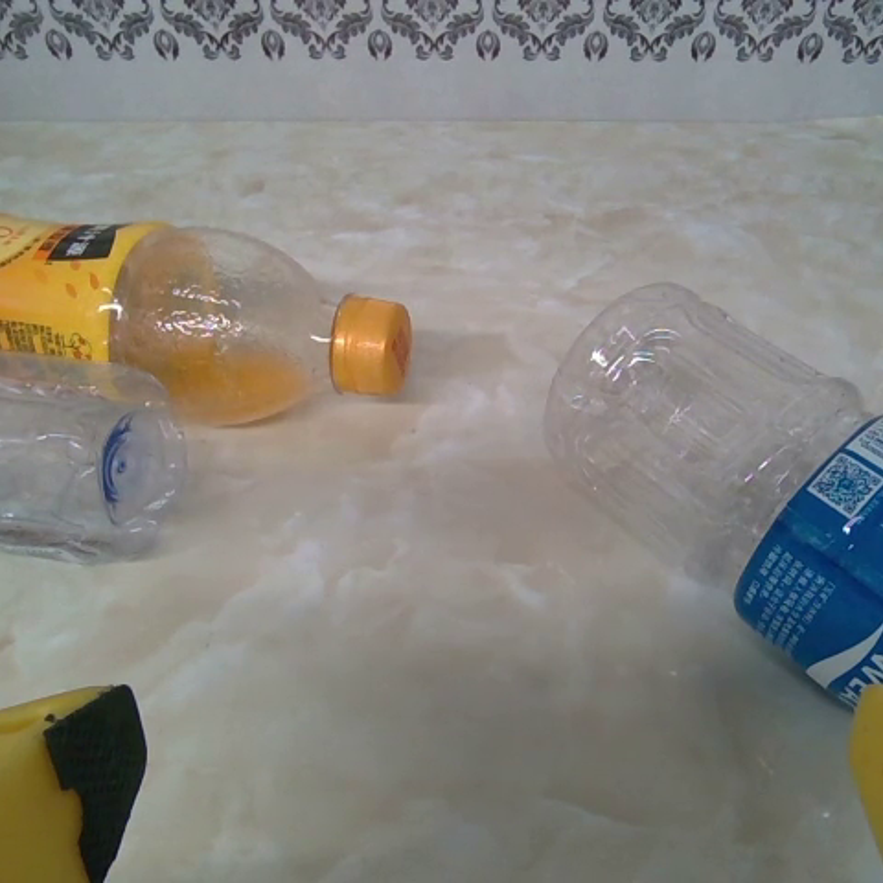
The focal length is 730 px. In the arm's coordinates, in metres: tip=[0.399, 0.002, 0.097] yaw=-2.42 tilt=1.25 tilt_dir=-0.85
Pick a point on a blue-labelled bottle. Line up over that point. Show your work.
Blue-labelled bottle: pixel (825, 499)
Spot straight below the gripper: below the image
Offset right in the image ~ 0.071 m
Offset up in the image ~ 0.060 m
Image right, in the arm's axes = (cos(yaw), sin(yaw)) = (cos(-2.42), sin(-2.42)) = (-0.751, -0.661)
Image up, in the arm's axes = (-sin(yaw), cos(yaw)) = (0.661, -0.751)
Move = offset right * image right + offset up * image up = 0.071 * (-0.751, -0.661) + 0.060 * (0.661, -0.751) = (-0.014, -0.092) m
Target = tip + move = (0.399, 0.002) + (-0.014, -0.092) = (0.385, -0.090) m
Distance to move = sqrt((-0.014)**2 + (-0.092)**2) = 0.093 m
Lined up already (within 0.02 m)? 0.093 >= 0.02, so no
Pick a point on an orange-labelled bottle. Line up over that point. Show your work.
Orange-labelled bottle: pixel (127, 304)
Spot straight below the gripper: below the image
Offset right in the image ~ -0.107 m
Offset up in the image ~ 0.140 m
Image right, in the arm's axes = (cos(yaw), sin(yaw)) = (cos(-2.42), sin(-2.42)) = (-0.751, -0.661)
Image up, in the arm's axes = (-sin(yaw), cos(yaw)) = (0.661, -0.751)
Move = offset right * image right + offset up * image up = -0.107 * (-0.751, -0.661) + 0.140 * (0.661, -0.751) = (0.173, -0.034) m
Target = tip + move = (0.399, 0.002) + (0.173, -0.034) = (0.572, -0.032) m
Distance to move = sqrt(0.173**2 + (-0.034)**2) = 0.176 m
Lined up already (within 0.02 m)? 0.176 >= 0.02, so no
